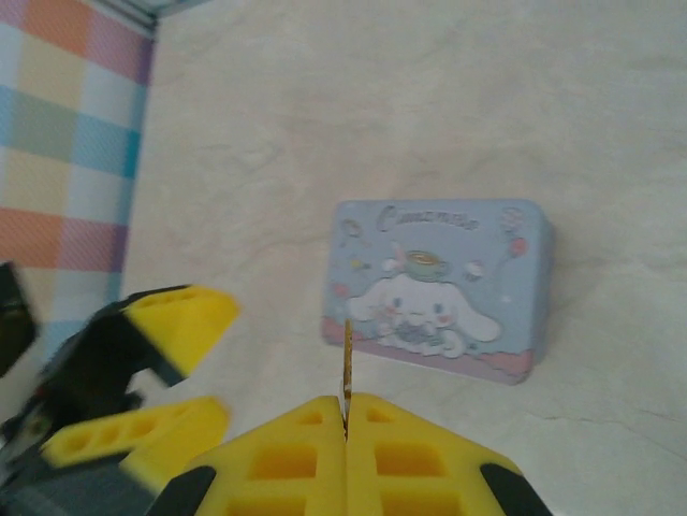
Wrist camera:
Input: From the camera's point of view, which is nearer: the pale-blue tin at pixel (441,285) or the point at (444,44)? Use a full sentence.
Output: For the pale-blue tin at pixel (441,285) versus the point at (444,44), closer to the camera is the pale-blue tin at pixel (441,285).
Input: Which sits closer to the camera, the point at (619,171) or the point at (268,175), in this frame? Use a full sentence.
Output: From the camera's viewpoint, the closer of the point at (619,171) and the point at (268,175) is the point at (619,171).
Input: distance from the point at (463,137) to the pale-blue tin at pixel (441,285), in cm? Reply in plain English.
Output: Straight-line distance, the point at (463,137) to the pale-blue tin at pixel (441,285): 16.0 centimeters.
